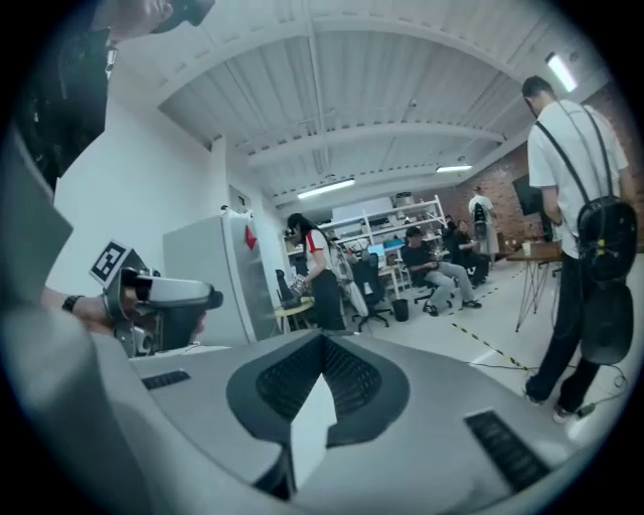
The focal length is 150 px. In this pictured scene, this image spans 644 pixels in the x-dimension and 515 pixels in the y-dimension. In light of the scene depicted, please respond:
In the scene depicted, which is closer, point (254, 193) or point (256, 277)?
point (256, 277)

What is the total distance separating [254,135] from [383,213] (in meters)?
2.903

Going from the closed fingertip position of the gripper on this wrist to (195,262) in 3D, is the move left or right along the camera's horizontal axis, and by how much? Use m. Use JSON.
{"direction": "left", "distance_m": 0.754}

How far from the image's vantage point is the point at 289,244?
3.441 m

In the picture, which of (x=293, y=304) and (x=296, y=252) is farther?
(x=296, y=252)

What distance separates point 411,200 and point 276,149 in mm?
3011

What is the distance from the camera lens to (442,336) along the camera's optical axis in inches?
49.06

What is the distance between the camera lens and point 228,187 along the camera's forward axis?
56.42 inches

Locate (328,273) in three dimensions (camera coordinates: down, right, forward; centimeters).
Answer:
(15.8, 4.1, 131.5)

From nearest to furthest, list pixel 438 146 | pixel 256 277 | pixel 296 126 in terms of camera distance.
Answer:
pixel 256 277 → pixel 296 126 → pixel 438 146

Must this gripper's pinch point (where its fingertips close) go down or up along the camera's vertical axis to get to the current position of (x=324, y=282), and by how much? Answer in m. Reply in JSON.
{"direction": "down", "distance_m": 0.181}

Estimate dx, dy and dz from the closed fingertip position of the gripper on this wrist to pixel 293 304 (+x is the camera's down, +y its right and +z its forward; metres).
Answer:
(0.433, -0.295, 1.330)

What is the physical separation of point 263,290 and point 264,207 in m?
2.367

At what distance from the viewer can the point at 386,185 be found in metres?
3.623

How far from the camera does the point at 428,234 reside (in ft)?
10.412

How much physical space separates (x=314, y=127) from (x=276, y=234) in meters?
2.196

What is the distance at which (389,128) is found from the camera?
178.3 cm

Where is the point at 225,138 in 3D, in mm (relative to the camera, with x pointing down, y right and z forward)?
(-1480, -1239, 1430)

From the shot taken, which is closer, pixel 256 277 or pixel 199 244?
pixel 199 244

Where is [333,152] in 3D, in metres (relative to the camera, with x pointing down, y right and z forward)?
(-1.825, 0.171, 2.383)

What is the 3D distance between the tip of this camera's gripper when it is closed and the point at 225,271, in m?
0.836

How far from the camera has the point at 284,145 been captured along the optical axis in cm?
191.3

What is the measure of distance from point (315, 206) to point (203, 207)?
2.807 m

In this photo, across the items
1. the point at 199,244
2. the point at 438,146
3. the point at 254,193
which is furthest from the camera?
the point at 438,146

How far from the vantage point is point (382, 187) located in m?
3.638

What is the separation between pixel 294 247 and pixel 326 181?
1.759m

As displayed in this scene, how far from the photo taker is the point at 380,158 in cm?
275.1
